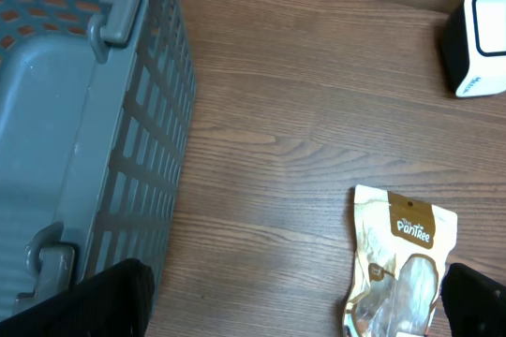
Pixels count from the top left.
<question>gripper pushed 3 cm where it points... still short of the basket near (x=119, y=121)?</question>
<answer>Yep.</answer>
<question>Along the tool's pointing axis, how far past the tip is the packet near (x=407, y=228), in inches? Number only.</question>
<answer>9.1</answer>
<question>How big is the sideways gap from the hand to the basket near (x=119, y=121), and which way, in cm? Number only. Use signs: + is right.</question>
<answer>-9.1</answer>
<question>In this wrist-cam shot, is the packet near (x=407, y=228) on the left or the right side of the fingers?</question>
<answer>right</answer>
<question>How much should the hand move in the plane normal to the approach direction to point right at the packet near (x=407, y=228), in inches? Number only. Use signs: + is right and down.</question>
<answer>5.4, 6.2</answer>
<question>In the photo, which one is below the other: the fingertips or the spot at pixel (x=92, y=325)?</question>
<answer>The spot at pixel (x=92, y=325).</answer>
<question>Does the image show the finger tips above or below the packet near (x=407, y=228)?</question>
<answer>Below.</answer>
